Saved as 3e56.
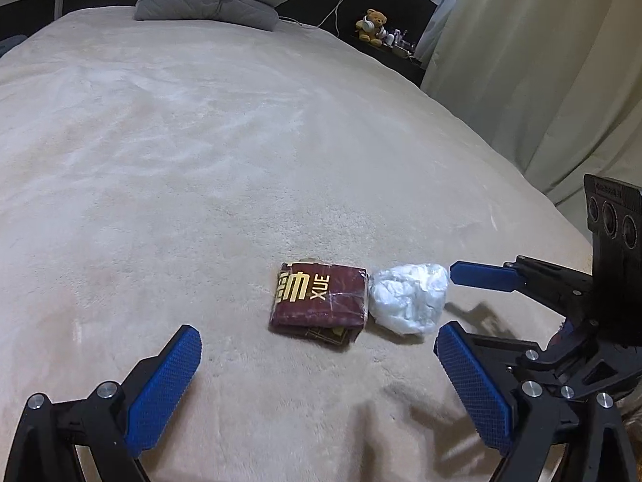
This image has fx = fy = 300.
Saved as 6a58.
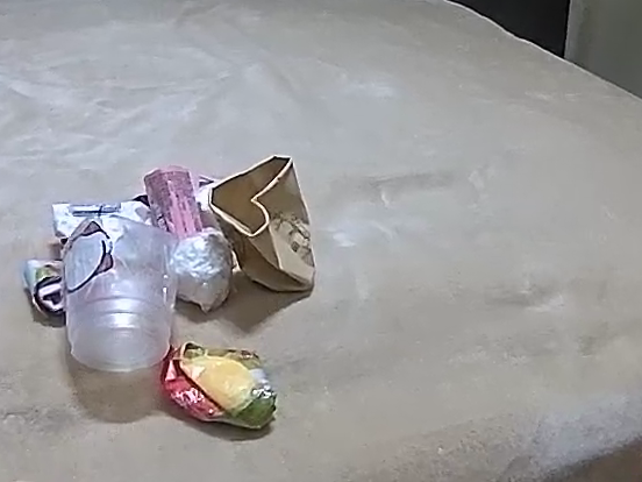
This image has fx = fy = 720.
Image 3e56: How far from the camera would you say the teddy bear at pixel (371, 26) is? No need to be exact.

Its depth is about 1.53 m.

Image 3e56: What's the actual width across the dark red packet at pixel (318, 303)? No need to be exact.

Approximately 0.06 m.

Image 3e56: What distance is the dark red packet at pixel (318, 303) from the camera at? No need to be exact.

Maybe 0.17 m.

